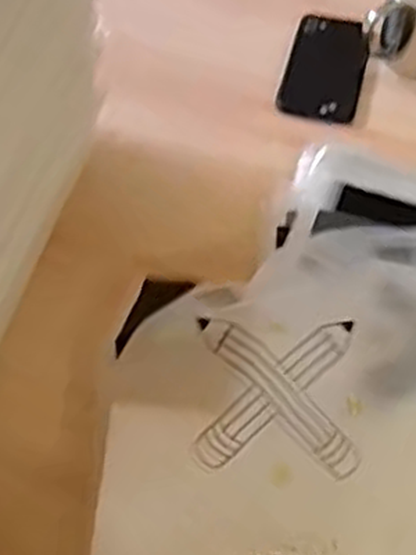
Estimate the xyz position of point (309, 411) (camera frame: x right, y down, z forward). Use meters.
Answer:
(0.066, 0.085, 0.571)

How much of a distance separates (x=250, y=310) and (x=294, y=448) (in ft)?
0.325

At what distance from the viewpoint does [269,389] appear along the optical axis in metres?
0.573

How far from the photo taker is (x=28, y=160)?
23.26 inches

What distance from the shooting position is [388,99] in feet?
2.683

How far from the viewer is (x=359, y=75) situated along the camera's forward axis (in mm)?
829

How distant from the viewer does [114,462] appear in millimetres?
574

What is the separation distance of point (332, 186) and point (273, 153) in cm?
7.0

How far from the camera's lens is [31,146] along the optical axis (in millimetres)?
586

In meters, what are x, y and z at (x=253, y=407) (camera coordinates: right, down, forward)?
(0.029, 0.081, 0.567)

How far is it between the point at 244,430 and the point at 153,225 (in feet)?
0.785

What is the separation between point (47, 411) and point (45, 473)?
0.046m

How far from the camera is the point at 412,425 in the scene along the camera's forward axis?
580mm

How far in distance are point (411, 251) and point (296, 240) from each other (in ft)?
0.306

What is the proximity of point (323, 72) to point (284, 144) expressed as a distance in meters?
0.098

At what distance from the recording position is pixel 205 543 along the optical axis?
52.9 cm

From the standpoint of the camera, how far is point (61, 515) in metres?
0.559

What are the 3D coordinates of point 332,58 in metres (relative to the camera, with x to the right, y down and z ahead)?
(0.121, -0.212, 0.837)
